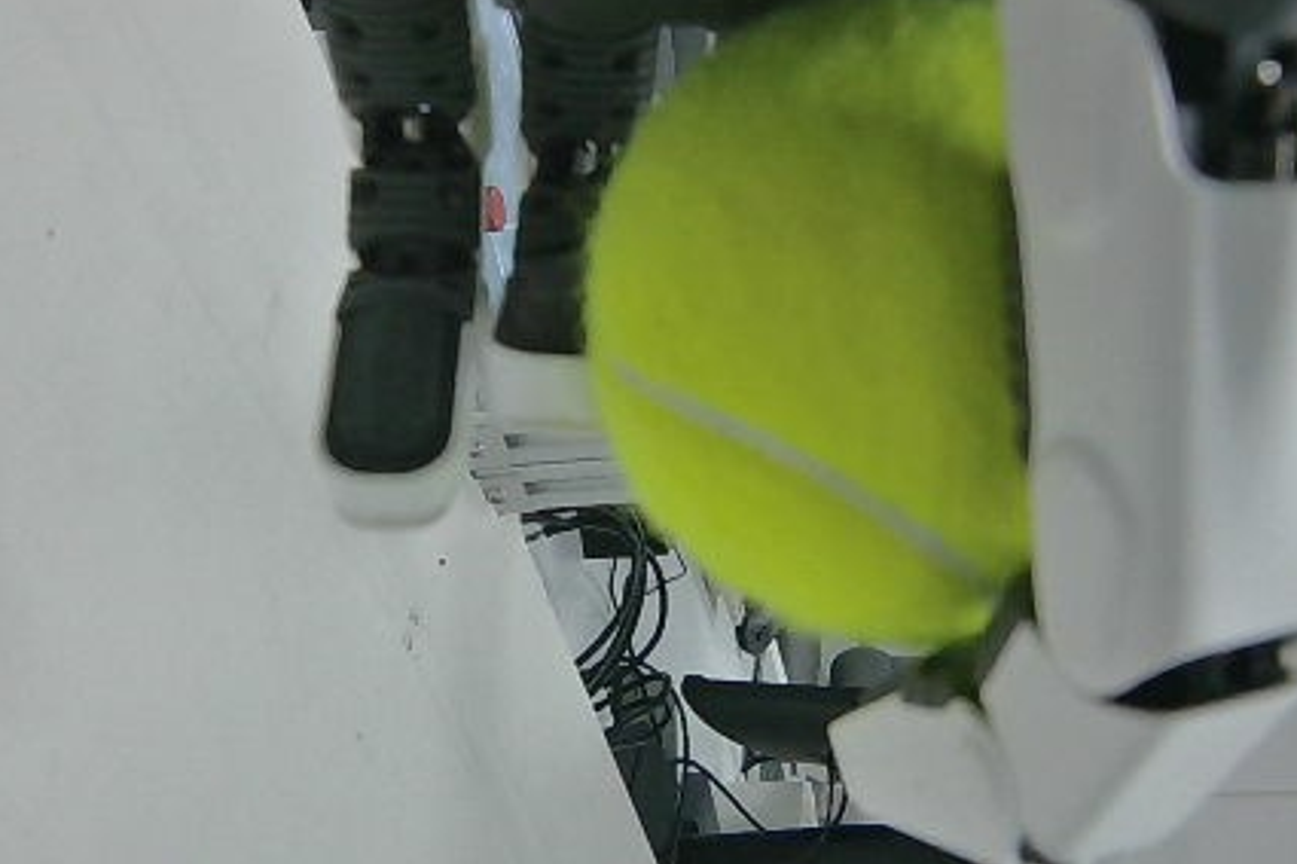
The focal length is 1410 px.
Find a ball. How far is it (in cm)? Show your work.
Location: (801, 245)
Edge pixels: (788, 7), (818, 629)
Apparent span = sqrt((818 - 788)**2 + (629 - 7)**2) = 623 px
Actual span ~ 5.1 cm
Depth = focal length * actual span / apparent span = 1410 * 5.1 / 623 = 11.5 cm
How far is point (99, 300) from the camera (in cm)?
44.1
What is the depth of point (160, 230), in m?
0.474
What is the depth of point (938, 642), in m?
0.118
